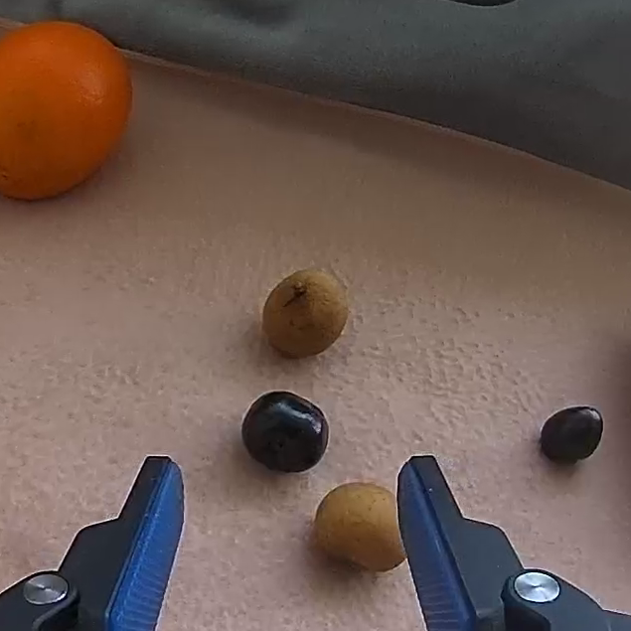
To place a cup beside the orange at pixel 46,100 on the side away from the dark cherry at pixel 283,427, should it go left or right of the orange at pixel 46,100 in the image?
Options: right | left
-> left
Sweeping across the picture rightward, which of the orange at pixel 46,100 or the dark cherry at pixel 283,427 gets touched last?
Options: the dark cherry | the orange
-> the dark cherry
If the orange at pixel 46,100 were used as a stand-in for the size of the dark cherry at pixel 283,427, would that underestimate or overestimate the size of the dark cherry at pixel 283,427?
Options: underestimate | overestimate
-> overestimate
If the orange at pixel 46,100 and the dark cherry at pixel 283,427 were each packed in a box cut exactly to size, which box would the dark cherry at pixel 283,427 go into, the bigger box or the smaller box?
Options: the bigger box | the smaller box
-> the smaller box
